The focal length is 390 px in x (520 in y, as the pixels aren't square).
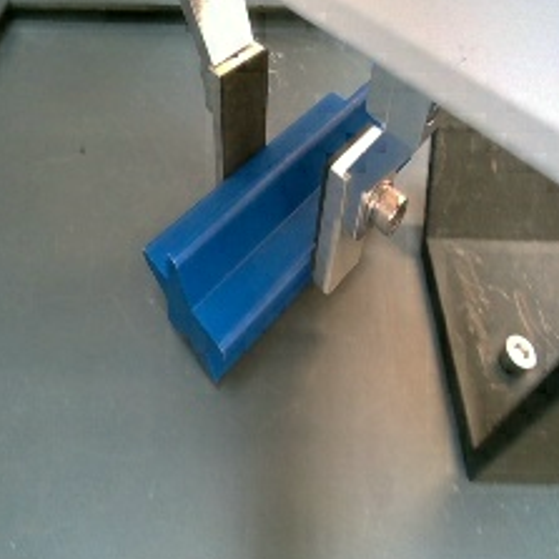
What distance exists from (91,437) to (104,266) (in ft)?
0.19

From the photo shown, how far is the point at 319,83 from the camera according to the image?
0.24m

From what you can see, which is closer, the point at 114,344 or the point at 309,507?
the point at 309,507

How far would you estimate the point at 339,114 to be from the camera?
0.17 meters

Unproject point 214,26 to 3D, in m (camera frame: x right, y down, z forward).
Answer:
(-0.022, -0.063, 0.131)

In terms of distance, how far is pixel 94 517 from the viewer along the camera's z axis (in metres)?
0.12

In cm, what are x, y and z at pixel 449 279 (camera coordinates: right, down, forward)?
(7.0, 0.0, 16.5)

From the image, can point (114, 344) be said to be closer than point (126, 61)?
Yes

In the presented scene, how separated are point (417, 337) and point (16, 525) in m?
0.15

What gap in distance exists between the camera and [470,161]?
0.17 m

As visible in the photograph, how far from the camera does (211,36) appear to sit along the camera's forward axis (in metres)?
0.13

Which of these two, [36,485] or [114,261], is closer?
[36,485]

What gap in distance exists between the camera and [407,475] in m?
0.13

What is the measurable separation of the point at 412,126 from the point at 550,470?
9.3cm

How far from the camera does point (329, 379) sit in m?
0.15

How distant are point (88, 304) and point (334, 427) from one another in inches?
4.16

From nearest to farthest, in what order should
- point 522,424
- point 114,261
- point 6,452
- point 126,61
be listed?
point 522,424
point 6,452
point 114,261
point 126,61

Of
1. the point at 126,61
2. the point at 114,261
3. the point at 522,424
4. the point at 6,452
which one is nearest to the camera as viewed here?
the point at 522,424

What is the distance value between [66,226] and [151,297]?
5.4cm

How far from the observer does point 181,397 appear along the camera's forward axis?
142mm

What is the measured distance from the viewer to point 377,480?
132 mm

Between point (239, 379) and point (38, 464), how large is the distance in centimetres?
7.2

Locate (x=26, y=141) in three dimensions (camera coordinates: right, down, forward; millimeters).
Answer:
(-136, -56, 205)
